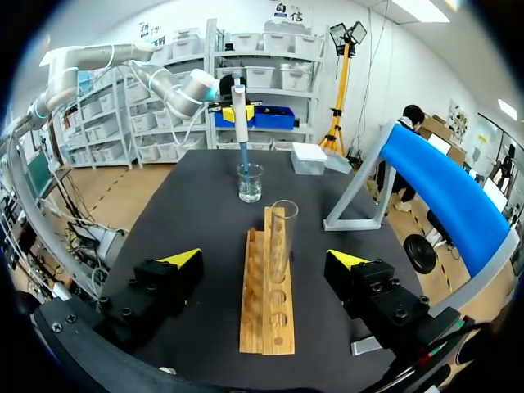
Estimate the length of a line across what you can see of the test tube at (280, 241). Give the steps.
Physical size ≈ 1.9 cm
Edge pixels: (270, 241), (292, 242)
Apparent size = √((292 - 270)² + (242 - 241)²) = 22 px
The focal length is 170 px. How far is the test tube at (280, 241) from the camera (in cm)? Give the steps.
Distance from the camera = focal length × physical size / apparent size = 170 × 1.9 / 22 = 14.7 cm
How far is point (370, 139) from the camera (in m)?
2.291
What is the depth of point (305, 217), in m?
0.413
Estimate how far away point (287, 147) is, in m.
2.081
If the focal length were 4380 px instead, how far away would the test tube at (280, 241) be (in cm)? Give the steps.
Distance from the camera = focal length × physical size / apparent size = 4380 × 1.9 / 22 = 378.3 cm
